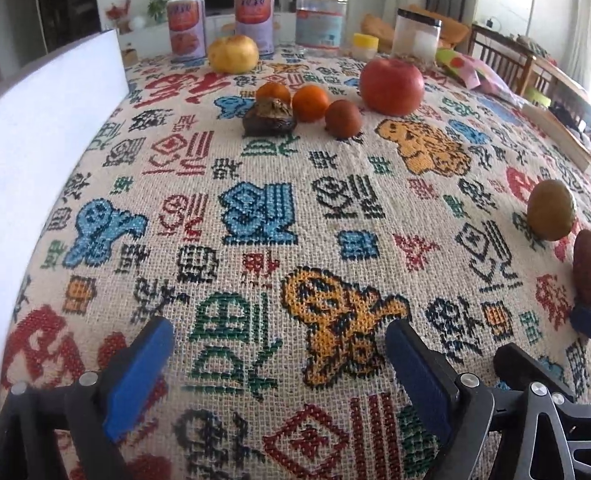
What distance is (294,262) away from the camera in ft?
0.442

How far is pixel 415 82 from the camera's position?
0.214 meters

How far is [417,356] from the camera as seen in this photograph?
8.4 centimetres

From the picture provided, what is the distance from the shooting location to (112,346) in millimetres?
99

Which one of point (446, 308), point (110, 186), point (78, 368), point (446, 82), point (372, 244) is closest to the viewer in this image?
point (78, 368)

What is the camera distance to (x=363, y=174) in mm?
181

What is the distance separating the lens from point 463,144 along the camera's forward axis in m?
0.227

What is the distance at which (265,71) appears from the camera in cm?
32.0

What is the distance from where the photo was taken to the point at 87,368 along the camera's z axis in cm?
9.0

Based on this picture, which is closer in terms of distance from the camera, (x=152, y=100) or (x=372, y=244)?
(x=372, y=244)

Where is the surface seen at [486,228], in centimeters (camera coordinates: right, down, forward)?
(13.2, -0.9, 16.1)

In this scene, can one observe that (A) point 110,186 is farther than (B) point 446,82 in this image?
No

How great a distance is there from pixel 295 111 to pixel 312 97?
0.79 inches

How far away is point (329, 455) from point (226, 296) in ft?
0.267

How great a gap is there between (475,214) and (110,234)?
239mm

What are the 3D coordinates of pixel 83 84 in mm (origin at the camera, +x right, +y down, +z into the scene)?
(-193, -147, 172)

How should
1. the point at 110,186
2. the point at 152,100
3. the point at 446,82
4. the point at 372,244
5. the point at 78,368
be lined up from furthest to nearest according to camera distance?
the point at 446,82, the point at 152,100, the point at 110,186, the point at 372,244, the point at 78,368

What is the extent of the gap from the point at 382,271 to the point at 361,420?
0.071m

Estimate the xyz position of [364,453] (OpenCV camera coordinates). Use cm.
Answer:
(2.8, 8.0, 8.1)

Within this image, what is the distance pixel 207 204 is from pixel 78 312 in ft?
0.314

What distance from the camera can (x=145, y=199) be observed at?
157mm

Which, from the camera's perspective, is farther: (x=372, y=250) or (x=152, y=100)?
(x=152, y=100)

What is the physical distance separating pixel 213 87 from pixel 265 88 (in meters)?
0.104
